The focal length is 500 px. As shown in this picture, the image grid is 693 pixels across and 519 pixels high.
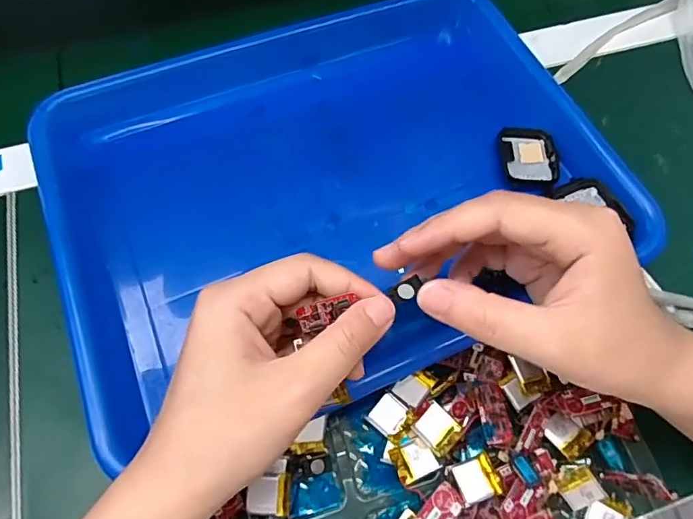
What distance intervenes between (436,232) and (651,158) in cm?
24.8

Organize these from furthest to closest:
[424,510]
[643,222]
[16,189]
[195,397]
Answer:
[16,189] > [643,222] > [424,510] > [195,397]

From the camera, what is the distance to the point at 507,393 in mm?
279

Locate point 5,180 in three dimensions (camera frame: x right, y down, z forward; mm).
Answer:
(-233, -55, 344)

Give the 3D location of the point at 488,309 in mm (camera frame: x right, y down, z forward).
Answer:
(56, 19, 199)

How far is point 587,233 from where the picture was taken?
0.200 metres

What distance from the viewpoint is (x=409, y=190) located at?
322mm

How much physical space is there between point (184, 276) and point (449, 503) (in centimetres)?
18.5

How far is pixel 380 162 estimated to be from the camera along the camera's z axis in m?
0.331

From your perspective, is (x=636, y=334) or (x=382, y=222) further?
(x=382, y=222)

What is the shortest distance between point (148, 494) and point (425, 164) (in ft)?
0.781

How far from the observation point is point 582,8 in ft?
3.106

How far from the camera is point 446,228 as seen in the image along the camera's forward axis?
20.5 cm

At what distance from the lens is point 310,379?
7.62 inches

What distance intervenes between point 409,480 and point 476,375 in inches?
2.48

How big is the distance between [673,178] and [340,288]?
278mm

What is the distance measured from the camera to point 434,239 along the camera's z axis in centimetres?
20.7

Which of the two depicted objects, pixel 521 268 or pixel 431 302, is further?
pixel 521 268

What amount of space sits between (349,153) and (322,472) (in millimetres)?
192

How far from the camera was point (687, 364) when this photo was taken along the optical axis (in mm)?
213

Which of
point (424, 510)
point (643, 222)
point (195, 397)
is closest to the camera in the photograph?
point (195, 397)

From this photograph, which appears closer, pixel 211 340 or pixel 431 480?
pixel 211 340

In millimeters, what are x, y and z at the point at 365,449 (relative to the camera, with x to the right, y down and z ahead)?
(10, 100, 275)
